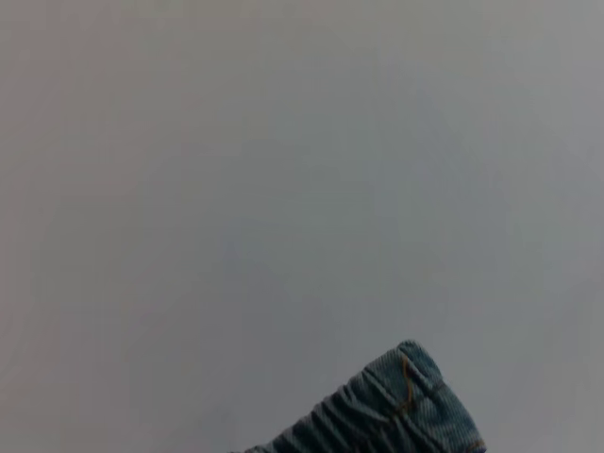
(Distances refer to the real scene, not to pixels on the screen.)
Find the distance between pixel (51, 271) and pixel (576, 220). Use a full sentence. Measured point to point, pixel (51, 271) and pixel (576, 220) are 13.3 inches apart.
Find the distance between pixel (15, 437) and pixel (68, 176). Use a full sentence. Measured point to point, pixel (15, 437) and pixel (68, 176) are 6.7 inches apart.
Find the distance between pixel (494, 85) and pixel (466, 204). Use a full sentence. Measured point to point, pixel (494, 85) and pixel (466, 204) are 3.0 inches apart.
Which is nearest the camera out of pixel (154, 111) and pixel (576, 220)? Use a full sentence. Of pixel (154, 111) and pixel (576, 220), the shallower in depth is pixel (154, 111).
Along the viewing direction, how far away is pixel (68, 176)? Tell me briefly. Looking through the camera, pixel (68, 176) is about 12.6 inches away.
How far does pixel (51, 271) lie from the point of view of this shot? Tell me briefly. The camera is separated from pixel (51, 271) by 13.1 inches.
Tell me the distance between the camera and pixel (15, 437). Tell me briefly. Looking through the camera, pixel (15, 437) is about 14.1 inches away.
